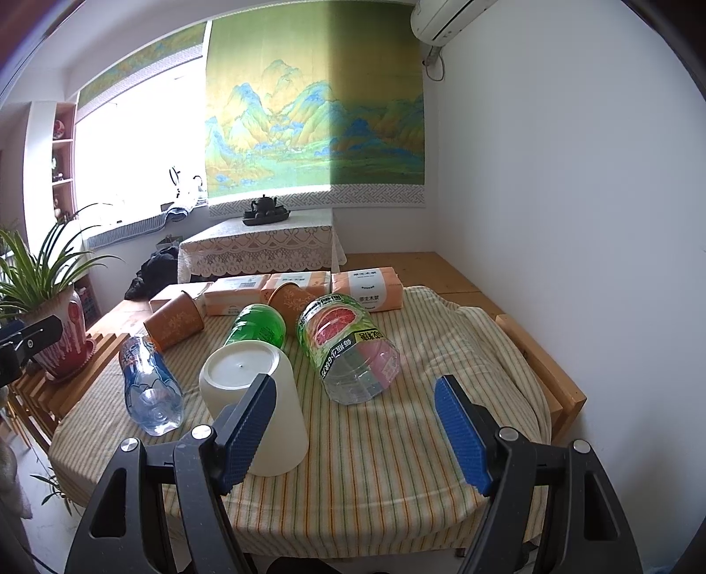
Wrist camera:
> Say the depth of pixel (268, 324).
approx. 31.3 cm
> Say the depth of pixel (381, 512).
approx. 16.3 cm
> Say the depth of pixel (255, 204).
approx. 123.9 cm
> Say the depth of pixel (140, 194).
approx. 198.2 cm
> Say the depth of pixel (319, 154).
approx. 153.5 cm
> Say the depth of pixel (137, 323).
approx. 103.6 cm
